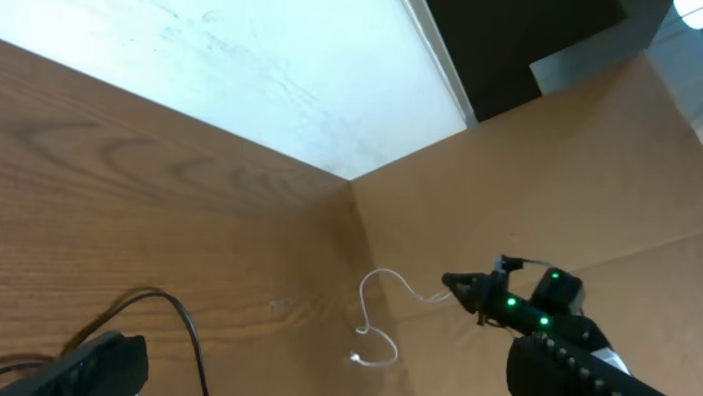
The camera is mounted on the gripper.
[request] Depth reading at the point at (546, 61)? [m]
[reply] 1.021
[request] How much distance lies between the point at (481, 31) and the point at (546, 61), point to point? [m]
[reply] 0.271
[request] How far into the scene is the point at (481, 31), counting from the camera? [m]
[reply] 0.844
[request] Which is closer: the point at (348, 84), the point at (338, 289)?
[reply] point at (348, 84)
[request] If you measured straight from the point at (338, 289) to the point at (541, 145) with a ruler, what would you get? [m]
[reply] 0.595
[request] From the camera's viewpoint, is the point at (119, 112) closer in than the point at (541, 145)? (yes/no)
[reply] Yes.
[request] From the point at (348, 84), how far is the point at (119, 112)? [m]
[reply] 0.359
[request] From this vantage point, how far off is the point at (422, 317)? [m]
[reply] 1.095
